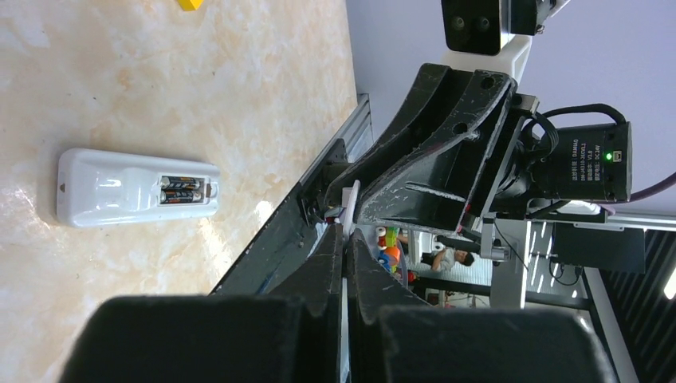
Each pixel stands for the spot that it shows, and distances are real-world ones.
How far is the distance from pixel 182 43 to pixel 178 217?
5.82 inches

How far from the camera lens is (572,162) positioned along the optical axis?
24.1 centimetres

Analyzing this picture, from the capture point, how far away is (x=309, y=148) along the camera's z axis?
1.778ft

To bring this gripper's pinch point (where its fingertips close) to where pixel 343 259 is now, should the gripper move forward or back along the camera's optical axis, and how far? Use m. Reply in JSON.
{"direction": "back", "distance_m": 0.041}

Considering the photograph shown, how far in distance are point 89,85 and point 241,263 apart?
230 millimetres

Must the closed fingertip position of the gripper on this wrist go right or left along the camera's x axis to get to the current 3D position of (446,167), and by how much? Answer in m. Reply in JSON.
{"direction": "right", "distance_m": 0.063}

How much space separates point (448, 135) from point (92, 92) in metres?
0.228

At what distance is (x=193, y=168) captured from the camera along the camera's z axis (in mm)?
287

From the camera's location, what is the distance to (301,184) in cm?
52.1

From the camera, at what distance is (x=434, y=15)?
668 mm

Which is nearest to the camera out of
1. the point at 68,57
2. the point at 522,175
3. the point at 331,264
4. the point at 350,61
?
the point at 331,264

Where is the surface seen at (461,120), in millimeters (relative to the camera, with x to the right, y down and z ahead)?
(67, -41, 197)

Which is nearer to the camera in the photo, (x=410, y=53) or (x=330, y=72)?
(x=330, y=72)

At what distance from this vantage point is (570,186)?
0.244m

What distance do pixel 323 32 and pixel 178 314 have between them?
0.596 m

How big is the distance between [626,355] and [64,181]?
470.1cm

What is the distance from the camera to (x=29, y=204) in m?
0.194

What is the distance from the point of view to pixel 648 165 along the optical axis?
0.710m

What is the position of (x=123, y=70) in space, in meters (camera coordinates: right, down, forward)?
(-0.156, -0.086, 0.242)

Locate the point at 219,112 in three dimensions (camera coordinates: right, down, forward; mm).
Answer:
(-123, -78, 340)

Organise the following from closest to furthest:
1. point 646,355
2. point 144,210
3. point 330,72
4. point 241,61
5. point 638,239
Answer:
point 144,210
point 241,61
point 330,72
point 638,239
point 646,355

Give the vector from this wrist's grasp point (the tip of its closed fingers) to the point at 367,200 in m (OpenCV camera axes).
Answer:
(0.012, -0.015, 0.024)

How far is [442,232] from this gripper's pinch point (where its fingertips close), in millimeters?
85

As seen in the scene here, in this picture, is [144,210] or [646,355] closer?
[144,210]

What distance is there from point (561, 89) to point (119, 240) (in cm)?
77.2

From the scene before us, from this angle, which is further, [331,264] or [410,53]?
[410,53]

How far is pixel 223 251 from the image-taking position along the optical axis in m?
0.359
